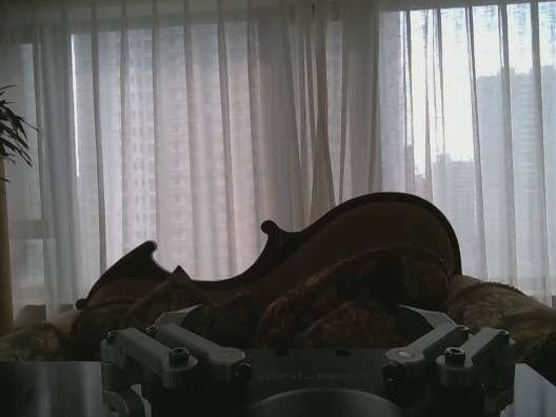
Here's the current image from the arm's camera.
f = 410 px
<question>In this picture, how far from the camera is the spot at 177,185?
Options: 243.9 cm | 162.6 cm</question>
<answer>243.9 cm</answer>
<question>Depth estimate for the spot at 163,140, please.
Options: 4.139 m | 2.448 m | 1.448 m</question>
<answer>2.448 m</answer>
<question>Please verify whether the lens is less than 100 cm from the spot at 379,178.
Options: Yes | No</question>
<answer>No</answer>
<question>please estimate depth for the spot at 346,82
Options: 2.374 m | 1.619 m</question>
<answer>2.374 m</answer>
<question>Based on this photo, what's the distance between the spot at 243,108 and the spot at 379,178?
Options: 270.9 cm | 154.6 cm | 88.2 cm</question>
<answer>88.2 cm</answer>
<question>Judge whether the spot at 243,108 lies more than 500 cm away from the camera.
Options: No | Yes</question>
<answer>No</answer>
